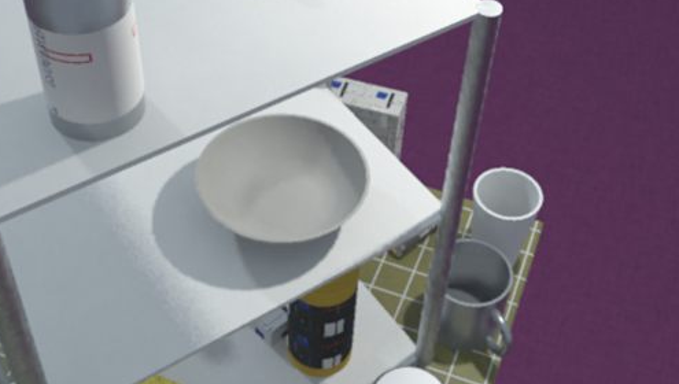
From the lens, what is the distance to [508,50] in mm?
2483

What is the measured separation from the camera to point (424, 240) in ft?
3.76

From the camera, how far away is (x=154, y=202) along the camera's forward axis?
0.87m

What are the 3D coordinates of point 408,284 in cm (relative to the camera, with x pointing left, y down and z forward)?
(-7.5, 10.1, 110.4)

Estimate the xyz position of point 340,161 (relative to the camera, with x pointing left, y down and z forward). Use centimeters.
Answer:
(-0.1, -2.7, 88.0)

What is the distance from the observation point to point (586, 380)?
6.103ft

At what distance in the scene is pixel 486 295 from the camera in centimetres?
109.3

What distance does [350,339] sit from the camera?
1.00 meters

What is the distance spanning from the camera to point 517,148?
7.393 feet

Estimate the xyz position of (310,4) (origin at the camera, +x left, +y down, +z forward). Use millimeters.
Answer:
(20, -131, 697)

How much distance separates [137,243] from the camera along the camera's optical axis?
2.741 ft

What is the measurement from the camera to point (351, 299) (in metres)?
0.94
